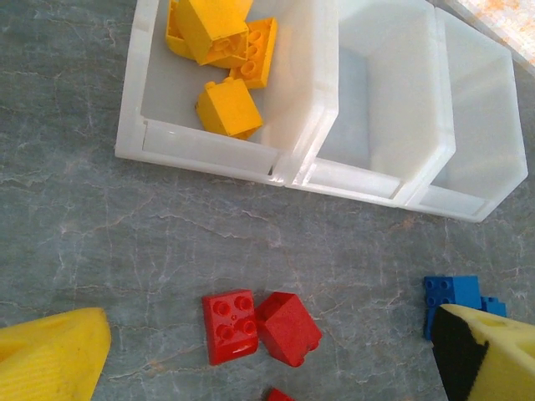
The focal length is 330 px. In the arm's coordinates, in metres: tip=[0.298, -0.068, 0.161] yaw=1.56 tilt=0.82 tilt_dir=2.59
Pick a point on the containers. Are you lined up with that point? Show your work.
Containers: pixel (309, 159)
Where the gripper would land if lowered straight down: (162, 297)
Offset right in the picture ≈ 0.089 m
Offset up in the picture ≈ 0.096 m
Picture right, in the arm's axes = (cos(yaw), sin(yaw)) = (cos(1.56), sin(1.56)) = (0.011, 1.000)
Picture up, in the arm's axes = (-sin(yaw), cos(yaw)) = (-1.000, 0.011)
Move = offset right * picture right + offset up * picture up = 0.089 * (0.011, 1.000) + 0.096 * (-1.000, 0.011) = (-0.095, 0.090) m
Goal = tip + move = (0.298, -0.068) + (-0.095, 0.090) = (0.203, 0.022) m
Length of the move = sqrt((-0.095)^2 + 0.090^2) = 0.131 m
Lined up (within 0.02 m)? 0.131 >= 0.02, so no
